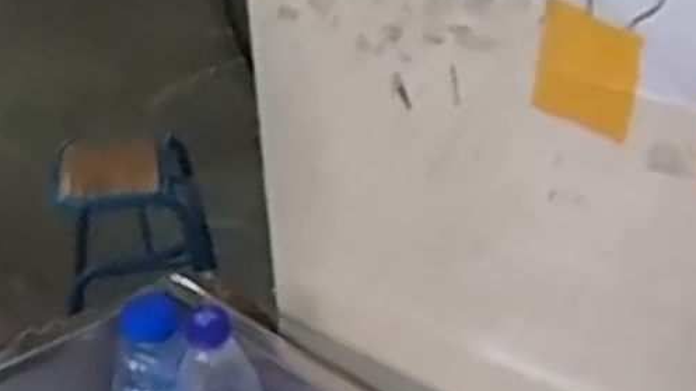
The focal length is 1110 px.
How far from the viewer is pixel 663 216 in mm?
591

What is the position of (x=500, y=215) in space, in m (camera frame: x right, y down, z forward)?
(0.091, 0.012, 0.665)

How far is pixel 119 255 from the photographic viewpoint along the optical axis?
87.03 inches

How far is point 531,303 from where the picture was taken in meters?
0.682

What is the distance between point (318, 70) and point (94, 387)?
356 mm

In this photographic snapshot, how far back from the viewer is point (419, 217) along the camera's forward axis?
0.722 meters

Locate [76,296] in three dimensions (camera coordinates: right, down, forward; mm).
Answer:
(-581, 216, 2390)

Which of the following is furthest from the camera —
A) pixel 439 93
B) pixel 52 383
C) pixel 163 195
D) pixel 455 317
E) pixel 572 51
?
pixel 163 195

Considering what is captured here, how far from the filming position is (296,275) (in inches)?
33.09

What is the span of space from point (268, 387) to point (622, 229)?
1.128ft

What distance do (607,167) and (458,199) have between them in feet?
0.351

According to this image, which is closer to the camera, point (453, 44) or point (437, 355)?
point (453, 44)

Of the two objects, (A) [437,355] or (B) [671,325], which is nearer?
(B) [671,325]

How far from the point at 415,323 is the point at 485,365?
0.193 feet

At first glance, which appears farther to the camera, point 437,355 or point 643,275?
point 437,355

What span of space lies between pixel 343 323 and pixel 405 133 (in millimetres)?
179

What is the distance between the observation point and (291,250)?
2.721 ft

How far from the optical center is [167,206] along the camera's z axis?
83.89 inches

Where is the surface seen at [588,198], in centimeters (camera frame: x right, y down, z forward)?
(13.4, 0.2, 61.9)

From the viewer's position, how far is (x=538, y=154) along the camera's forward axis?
2.060 ft

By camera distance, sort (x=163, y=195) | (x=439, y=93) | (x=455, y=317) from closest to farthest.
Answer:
(x=439, y=93)
(x=455, y=317)
(x=163, y=195)

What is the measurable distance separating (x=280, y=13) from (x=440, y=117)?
0.143 metres

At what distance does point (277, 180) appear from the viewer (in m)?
0.803
